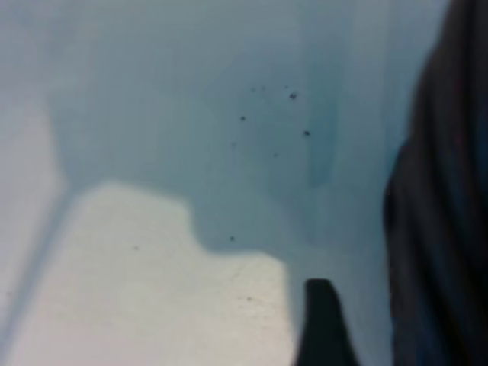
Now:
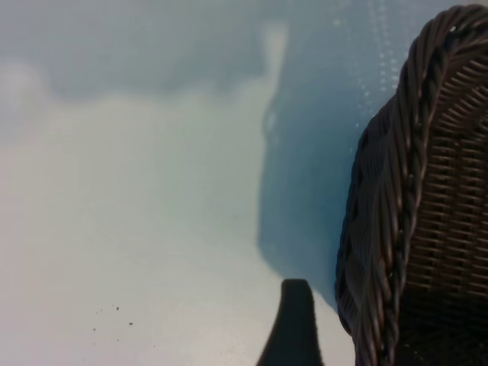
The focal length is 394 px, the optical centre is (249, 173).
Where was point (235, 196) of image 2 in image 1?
out of view
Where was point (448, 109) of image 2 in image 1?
out of view
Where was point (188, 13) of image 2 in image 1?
out of view
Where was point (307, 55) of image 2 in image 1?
out of view
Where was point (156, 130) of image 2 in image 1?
out of view
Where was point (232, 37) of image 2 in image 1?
out of view
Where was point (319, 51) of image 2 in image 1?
out of view
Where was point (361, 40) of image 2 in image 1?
out of view
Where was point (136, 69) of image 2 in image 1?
out of view
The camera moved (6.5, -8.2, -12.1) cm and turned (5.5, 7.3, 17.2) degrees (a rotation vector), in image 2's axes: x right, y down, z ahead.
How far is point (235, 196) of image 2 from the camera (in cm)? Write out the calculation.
Match in image 1: out of view, so can't triangulate
Depth by eye ≈ 26.8 cm
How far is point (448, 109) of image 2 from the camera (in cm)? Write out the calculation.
Match in image 1: out of view, so can't triangulate
Depth by eye ≈ 28.8 cm
